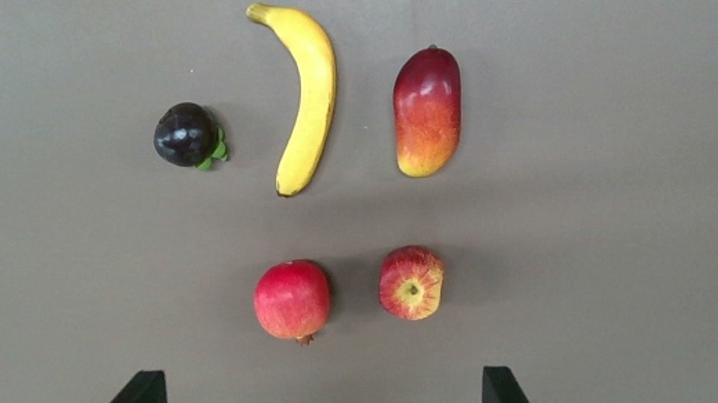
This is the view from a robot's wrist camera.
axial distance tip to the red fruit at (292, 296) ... 13.9 inches
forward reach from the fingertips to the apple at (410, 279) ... 13.6 inches
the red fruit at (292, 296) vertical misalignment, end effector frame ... 3.3 inches down
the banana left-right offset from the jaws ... 1.7 inches to the left
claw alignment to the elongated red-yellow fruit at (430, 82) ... 2.8 inches to the right / 4.7 inches up
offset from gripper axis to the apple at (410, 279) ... 2.2 inches to the right / 2.6 inches down
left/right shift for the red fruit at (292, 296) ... 2.3 inches to the left
